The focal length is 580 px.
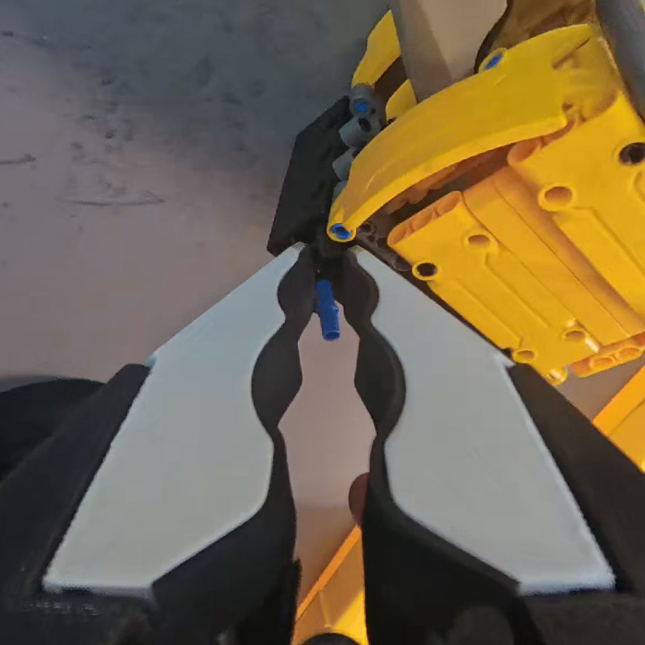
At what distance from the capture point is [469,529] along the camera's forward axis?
0.07m

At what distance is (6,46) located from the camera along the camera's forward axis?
0.533 ft

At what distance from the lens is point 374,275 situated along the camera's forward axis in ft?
0.39

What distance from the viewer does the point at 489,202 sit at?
5.03 inches

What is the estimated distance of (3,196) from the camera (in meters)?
0.19

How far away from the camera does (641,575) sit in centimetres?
6.4

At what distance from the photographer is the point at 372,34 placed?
0.17m

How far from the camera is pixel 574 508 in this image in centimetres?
7.2
